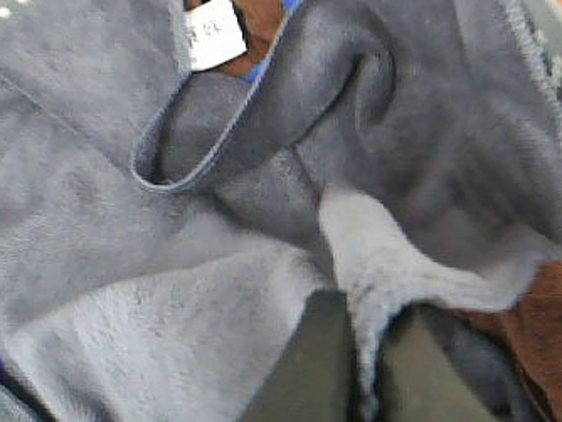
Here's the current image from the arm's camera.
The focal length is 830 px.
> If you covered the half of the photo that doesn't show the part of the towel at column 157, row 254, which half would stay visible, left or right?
left
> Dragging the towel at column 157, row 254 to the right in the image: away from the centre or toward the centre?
toward the centre
